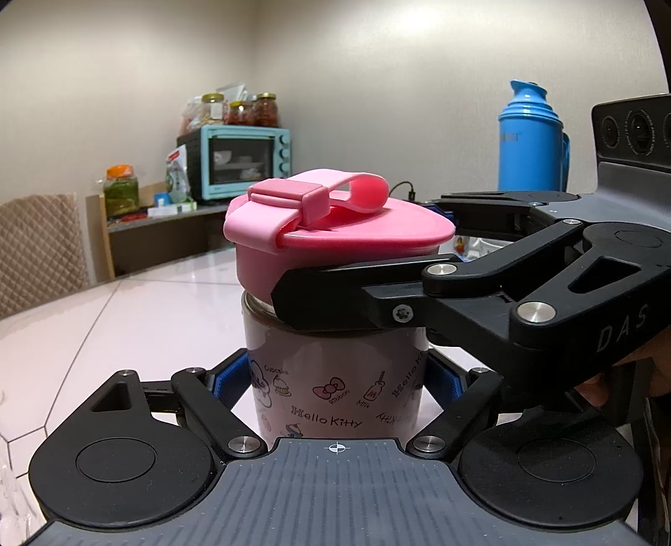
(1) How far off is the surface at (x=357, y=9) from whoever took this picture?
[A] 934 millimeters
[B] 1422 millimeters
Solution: A
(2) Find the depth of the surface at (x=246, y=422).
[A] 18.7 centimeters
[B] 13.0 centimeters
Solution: A
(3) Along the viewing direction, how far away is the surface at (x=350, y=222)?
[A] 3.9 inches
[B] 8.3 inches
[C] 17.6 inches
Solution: A
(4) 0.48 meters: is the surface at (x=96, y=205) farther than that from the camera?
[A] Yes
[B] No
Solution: A
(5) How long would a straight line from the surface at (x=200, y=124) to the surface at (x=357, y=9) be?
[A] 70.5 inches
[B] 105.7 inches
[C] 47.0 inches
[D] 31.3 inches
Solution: D
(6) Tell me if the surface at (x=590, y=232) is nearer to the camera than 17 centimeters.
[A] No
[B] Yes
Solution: B
